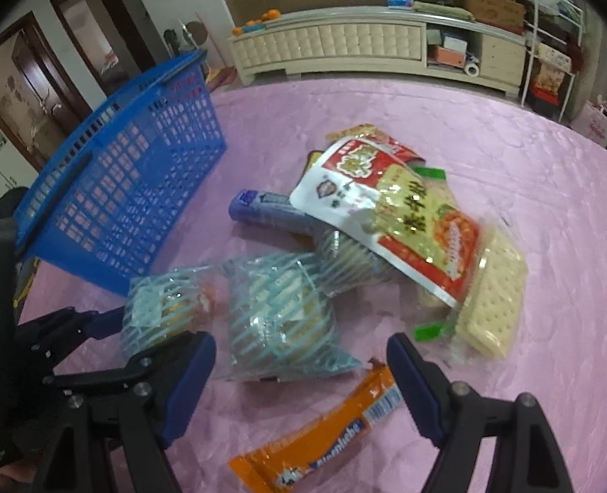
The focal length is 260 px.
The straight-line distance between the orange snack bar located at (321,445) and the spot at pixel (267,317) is 79 millimeters.
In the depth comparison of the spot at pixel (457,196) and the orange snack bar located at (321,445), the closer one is the orange snack bar located at (321,445).
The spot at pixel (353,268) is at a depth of 146 millimeters.
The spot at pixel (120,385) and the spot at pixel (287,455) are 93 millimeters apart.
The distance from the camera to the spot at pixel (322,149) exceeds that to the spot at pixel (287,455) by 161 millimeters.
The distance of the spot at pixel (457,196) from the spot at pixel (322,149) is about 145 millimeters.
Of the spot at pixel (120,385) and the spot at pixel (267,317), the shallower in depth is the spot at pixel (120,385).
